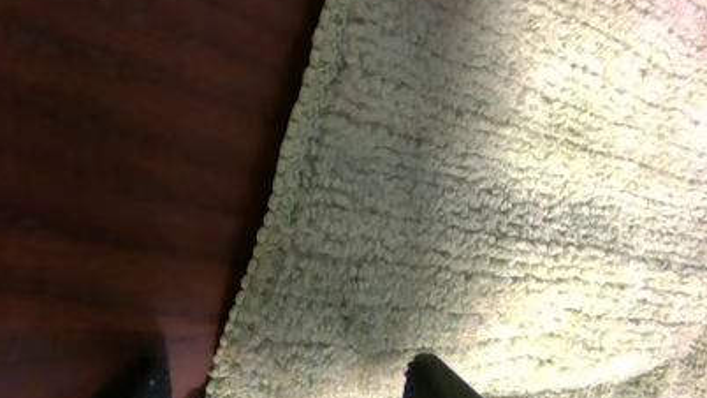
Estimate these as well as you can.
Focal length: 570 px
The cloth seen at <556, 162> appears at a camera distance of 13 cm.
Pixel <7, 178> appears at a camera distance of 7 cm.
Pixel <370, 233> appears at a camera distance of 11 cm.
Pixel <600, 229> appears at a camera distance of 14 cm.
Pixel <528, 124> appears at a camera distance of 12 cm.
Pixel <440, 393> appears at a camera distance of 8 cm.
